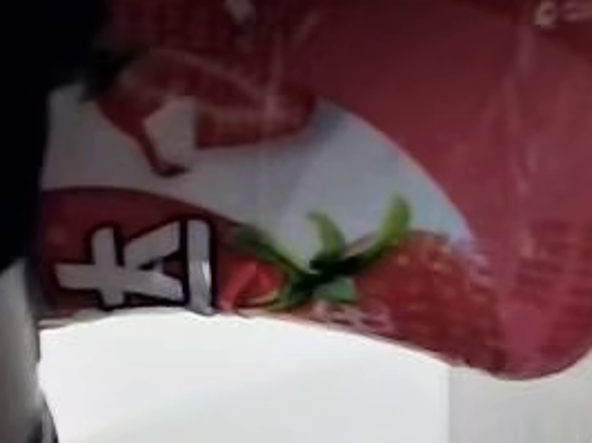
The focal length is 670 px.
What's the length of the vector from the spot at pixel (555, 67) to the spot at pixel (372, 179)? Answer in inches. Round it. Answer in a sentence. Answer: Measured point to point, the spot at pixel (555, 67) and the spot at pixel (372, 179) are 1in apart.
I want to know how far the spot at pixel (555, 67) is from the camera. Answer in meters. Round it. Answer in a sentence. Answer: Along the camera's viewing axis, the spot at pixel (555, 67) is 0.08m out.
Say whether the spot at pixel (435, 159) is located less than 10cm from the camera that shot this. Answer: Yes.
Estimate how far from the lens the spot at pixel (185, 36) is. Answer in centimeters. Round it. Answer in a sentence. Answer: From the viewpoint of this photo, the spot at pixel (185, 36) is 8cm away.
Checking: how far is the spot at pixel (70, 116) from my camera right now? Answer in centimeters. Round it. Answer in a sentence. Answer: The camera sees the spot at pixel (70, 116) at a depth of 8cm.
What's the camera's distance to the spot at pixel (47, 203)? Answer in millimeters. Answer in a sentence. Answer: In camera coordinates, the spot at pixel (47, 203) has a depth of 84mm.
